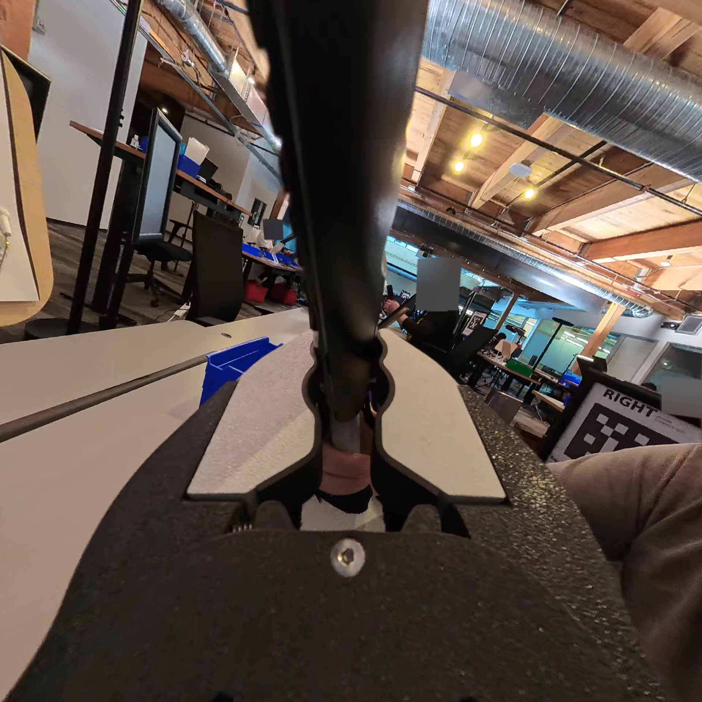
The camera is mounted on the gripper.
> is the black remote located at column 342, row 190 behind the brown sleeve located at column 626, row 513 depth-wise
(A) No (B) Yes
A
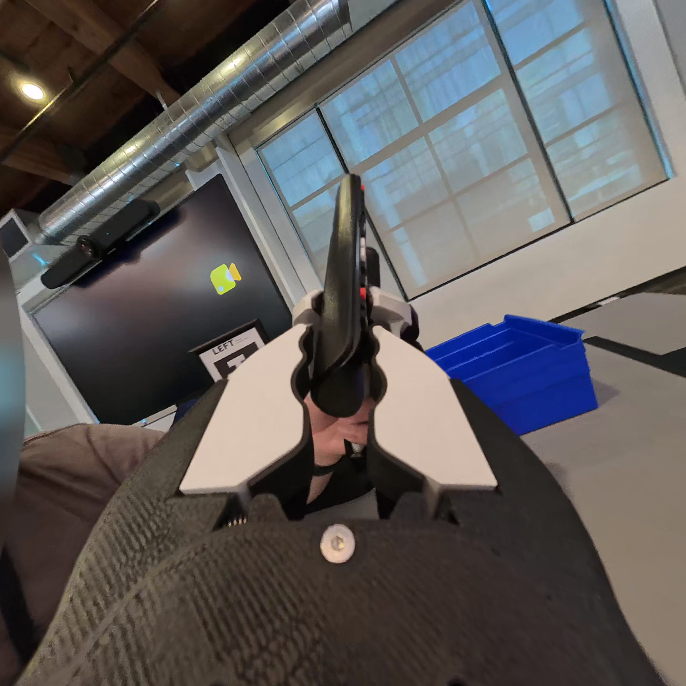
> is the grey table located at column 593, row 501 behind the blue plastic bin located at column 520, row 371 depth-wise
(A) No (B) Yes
A
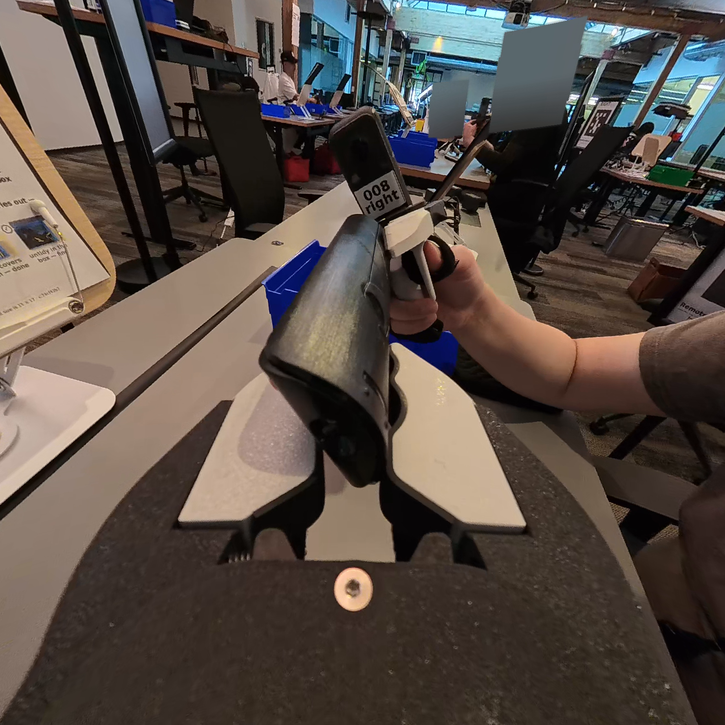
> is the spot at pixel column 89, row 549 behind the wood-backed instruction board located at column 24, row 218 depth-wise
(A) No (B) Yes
A
